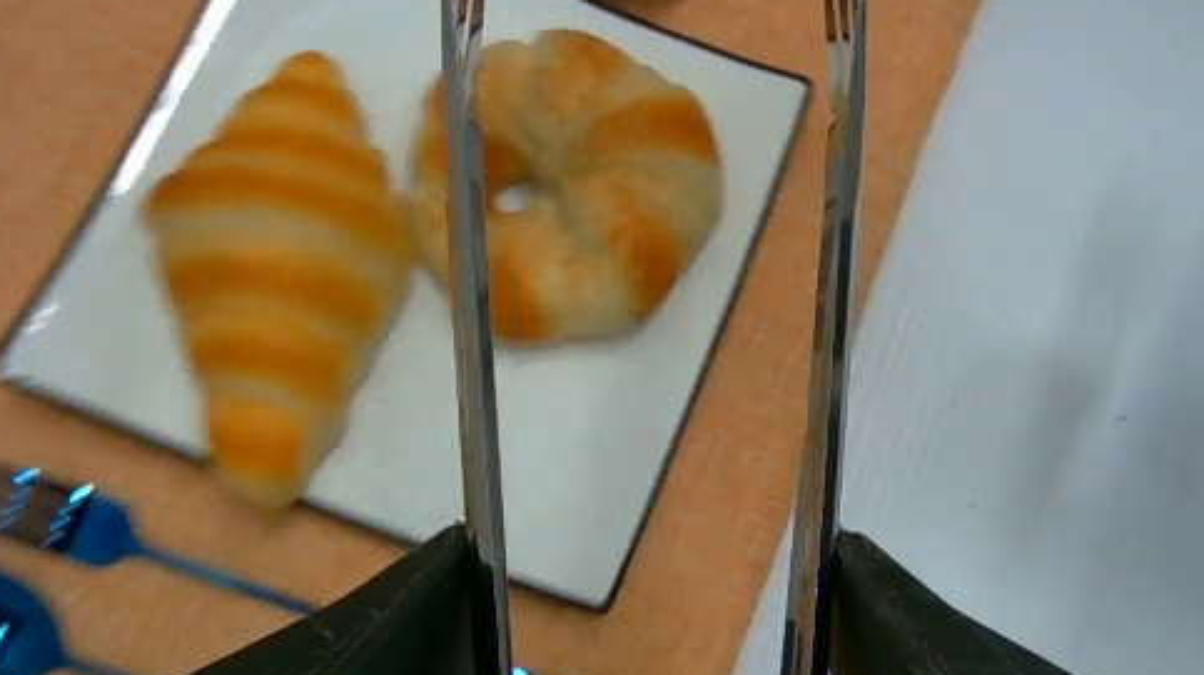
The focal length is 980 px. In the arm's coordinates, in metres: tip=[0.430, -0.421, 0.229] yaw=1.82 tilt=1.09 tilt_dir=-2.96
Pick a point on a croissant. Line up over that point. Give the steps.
Croissant: at (285, 252)
Going straight down, the gripper lands at: (611, 602)
Offset right in the picture ≈ -0.103 m
Offset up in the picture ≈ 0.106 m
Picture right, in the arm's axes = (cos(yaw), sin(yaw)) = (cos(1.82), sin(1.82)) = (-0.247, 0.969)
Picture up, in the arm's axes = (-sin(yaw), cos(yaw)) = (-0.969, -0.247)
Move = offset right × picture right + offset up × picture up = -0.103 × (-0.247, 0.969) + 0.106 × (-0.969, -0.247) = (-0.077, -0.126) m
Target = tip + move = (0.430, -0.421) + (-0.077, -0.126) = (0.353, -0.547) m
Distance to move = √((-0.077)² + (-0.126)²) = 0.148 m
Lined up already (within 0.02 m)? 0.148 ≥ 0.02, so no
